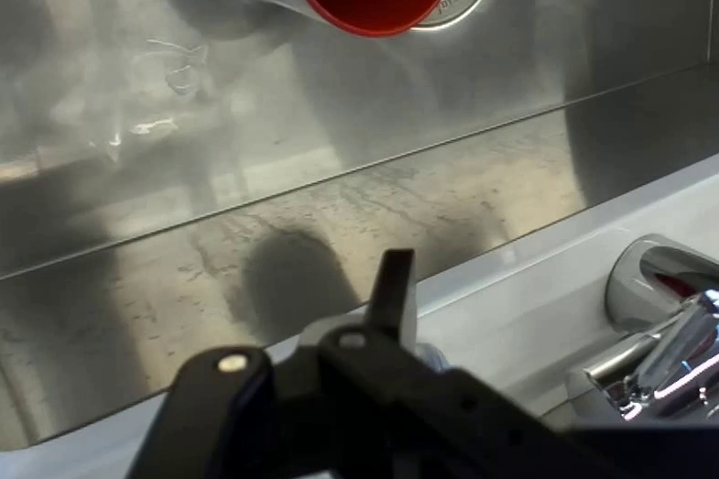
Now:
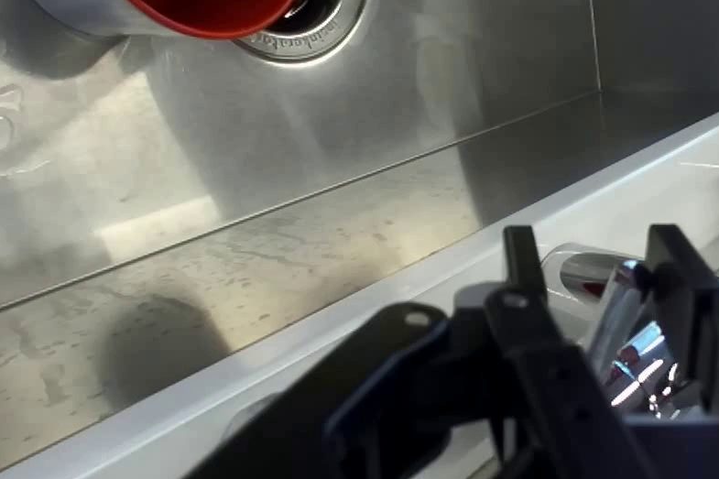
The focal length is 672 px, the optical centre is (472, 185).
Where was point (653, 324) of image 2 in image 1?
[717, 328]
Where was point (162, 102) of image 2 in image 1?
[313, 60]
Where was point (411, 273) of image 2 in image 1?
[515, 248]
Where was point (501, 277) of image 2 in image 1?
[590, 264]
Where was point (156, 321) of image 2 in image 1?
[305, 259]
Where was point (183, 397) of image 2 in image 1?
hidden
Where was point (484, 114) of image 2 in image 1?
[591, 79]
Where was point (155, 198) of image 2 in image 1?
[301, 142]
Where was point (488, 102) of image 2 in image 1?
[597, 68]
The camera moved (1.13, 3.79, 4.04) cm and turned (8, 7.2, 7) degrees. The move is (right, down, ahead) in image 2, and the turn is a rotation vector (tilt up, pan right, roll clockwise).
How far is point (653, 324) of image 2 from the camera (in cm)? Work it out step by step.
Same point in image 1: (717, 328)
Lens distortion: small
With the camera's turn undone = (717, 328) rotated by (-8, -7.2, -7) degrees = (653, 396)
Disparity in y = 396 − 324 = 72 px
Pixels from centre = 396 − 185 = 211 px
Depth = (focal length × move down − pixels from centre × move ahead) / disparity = (672 × 3.79 − 211 × 4.04) / 72 = (2546.88 − 852.44) / 72 = 1694.44 / 72 = 23.5 cm
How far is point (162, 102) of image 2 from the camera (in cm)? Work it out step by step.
Same point in image 1: (313, 60)
Lens distortion: small
With the camera's turn undone = (313, 60) rotated by (-8, -7.2, -7) degrees = (215, 178)
Disparity in y = 178 − 102 = 76 px
Pixels from centre = 178 − 185 = -7 px
Depth = (focal length × move down − pixels from centre × move ahead) / disparity = (672 × 3.79 − (-7) × 4.04) / 76 = (2546.88 − (-28.28)) / 76 = 2575.16 / 76 = 33.9 cm
